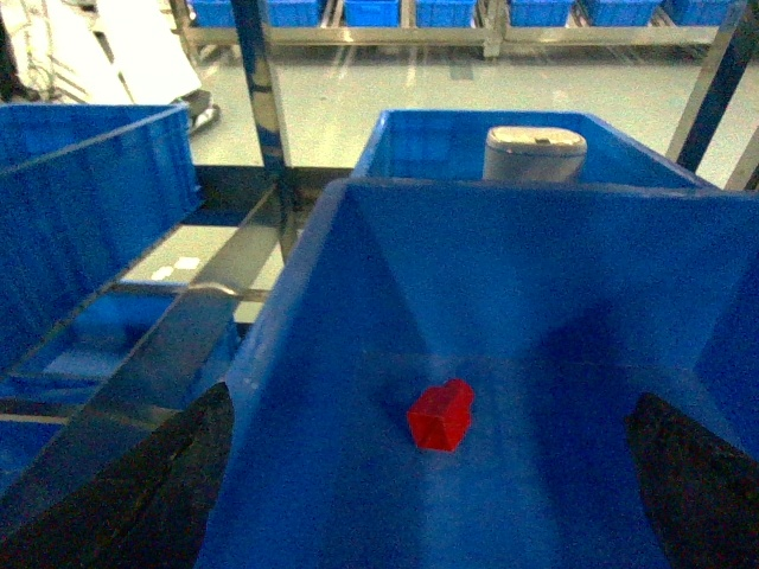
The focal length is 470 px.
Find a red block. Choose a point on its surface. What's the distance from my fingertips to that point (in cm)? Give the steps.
Where the fingertips would meet: at (428, 401), depth: about 10.1 cm
Red block: at (439, 415), depth: about 34.9 cm
Ahead = object depth - fingertip depth = 34.9 - 10.1 = 24.8 cm
Right of the fingertips: about 3.0 cm
Down from the fingertips: about 6.7 cm
Distance = sqrt(ahead^2 + right^2 + down^2) = sqrt(24.8^2 + 3.0^2 + 6.7^2) = 25.9 cm
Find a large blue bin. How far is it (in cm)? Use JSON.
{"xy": [433, 145], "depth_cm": 76.1}
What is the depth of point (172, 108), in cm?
77.1
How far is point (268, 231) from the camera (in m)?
0.74
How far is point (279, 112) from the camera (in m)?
0.74
